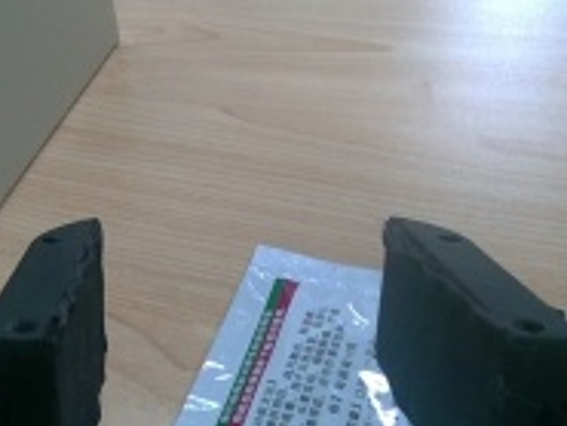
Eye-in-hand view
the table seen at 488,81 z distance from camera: 261 mm
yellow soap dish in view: No
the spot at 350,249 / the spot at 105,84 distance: 128 mm
